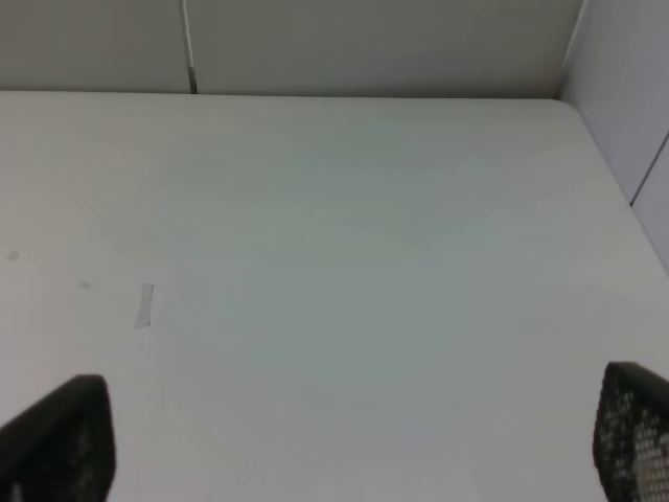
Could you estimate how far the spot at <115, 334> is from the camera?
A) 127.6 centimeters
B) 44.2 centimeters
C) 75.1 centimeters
B)
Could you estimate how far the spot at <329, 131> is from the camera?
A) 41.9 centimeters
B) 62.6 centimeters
B)
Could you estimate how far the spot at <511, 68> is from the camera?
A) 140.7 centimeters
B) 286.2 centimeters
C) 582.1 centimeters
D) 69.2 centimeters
D)
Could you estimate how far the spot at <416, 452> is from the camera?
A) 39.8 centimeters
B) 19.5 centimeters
A)
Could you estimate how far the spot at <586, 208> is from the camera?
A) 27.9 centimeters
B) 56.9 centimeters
B)
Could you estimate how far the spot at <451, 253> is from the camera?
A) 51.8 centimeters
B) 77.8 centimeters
A)
